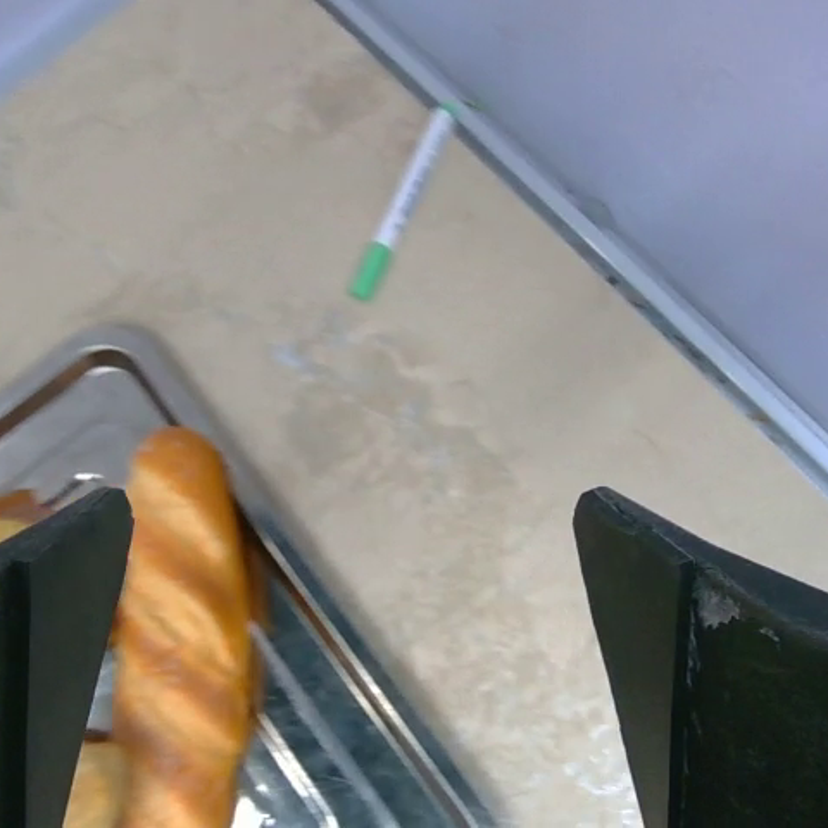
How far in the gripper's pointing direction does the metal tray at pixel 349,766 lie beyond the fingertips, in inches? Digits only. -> 0.5
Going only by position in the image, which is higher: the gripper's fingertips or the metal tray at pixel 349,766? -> the gripper's fingertips
